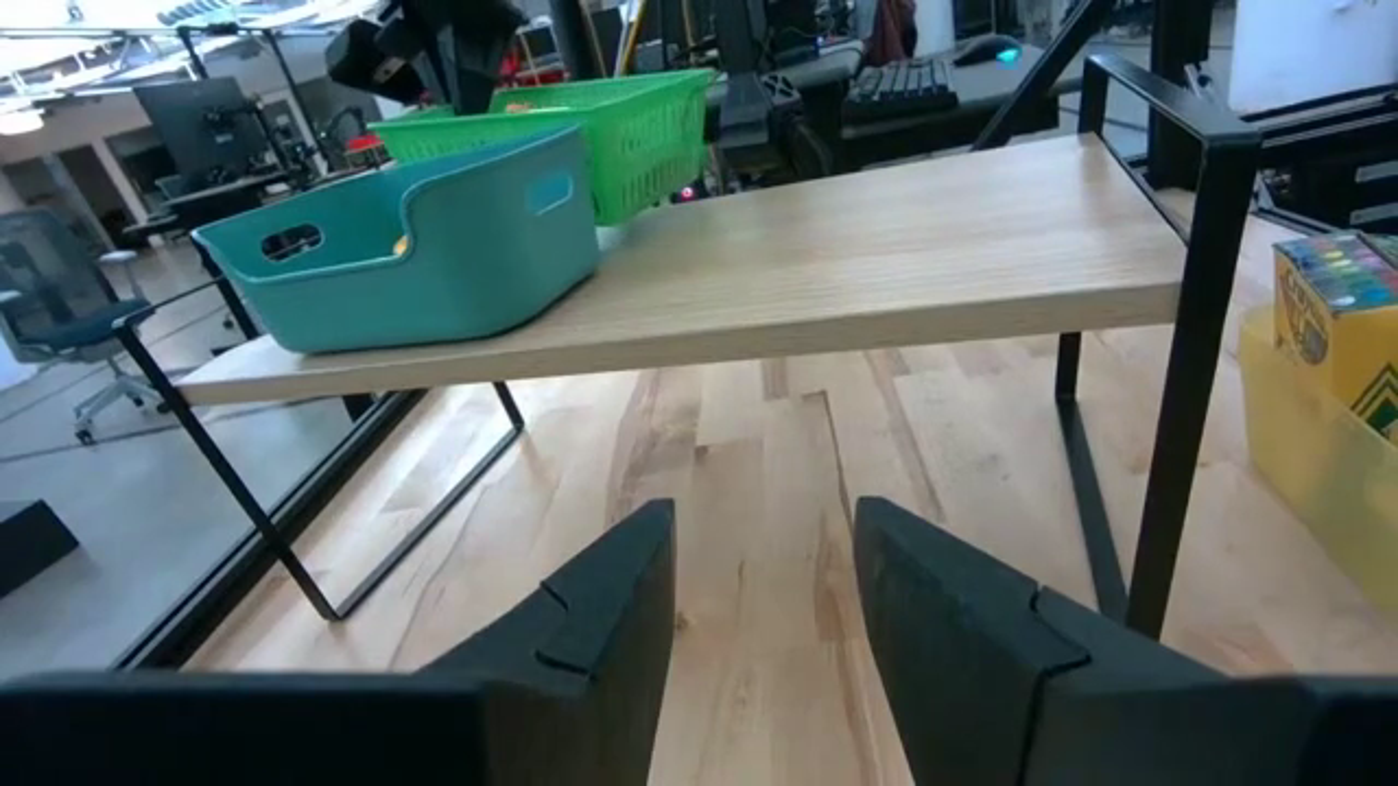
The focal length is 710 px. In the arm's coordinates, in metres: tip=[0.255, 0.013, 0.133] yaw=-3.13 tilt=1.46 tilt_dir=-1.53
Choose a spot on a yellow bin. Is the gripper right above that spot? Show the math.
Yellow bin: pixel (1322, 457)
Spot straight below the gripper: below the image
Error right in the image ≈ 0.195 m
Error up in the image ≈ 0.132 m
Image right, in the arm's axes = (cos(yaw), sin(yaw)) = (cos(-3.13), sin(-3.13)) = (-1.000, -0.012)
Image up, in the arm's axes = (-sin(yaw), cos(yaw)) = (0.012, -1.000)
Move = error right × image right + error up × image up = 0.195 × (-1.000, -0.012) + 0.132 × (0.012, -1.000) = (-0.193, -0.134) m
Goal = tip + move = (0.255, 0.013) + (-0.193, -0.134) = (0.062, -0.121) m
Length of the move = √((-0.193)² + (-0.134)²) = 0.235 m
Lined up (within 0.02 m)? 0.235 ≥ 0.02, so no
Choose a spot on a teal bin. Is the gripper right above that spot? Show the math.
Teal bin: pixel (488, 206)
Spot straight below the gripper: below the image
Error right in the image ≈ -0.081 m
Error up in the image ≈ 0.164 m
Image right, in the arm's axes = (cos(yaw), sin(yaw)) = (cos(-3.13), sin(-3.13)) = (-1.000, -0.012)
Image up, in the arm's axes = (-sin(yaw), cos(yaw)) = (0.012, -1.000)
Move = error right × image right + error up × image up = -0.081 × (-1.000, -0.012) + 0.164 × (0.012, -1.000) = (0.083, -0.163) m
Goal = tip + move = (0.255, 0.013) + (0.083, -0.163) = (0.338, -0.150) m
Length of the move = √(0.083² + (-0.163)²) = 0.183 m
Lined up (within 0.02 m)? 0.183 ≥ 0.02, so no
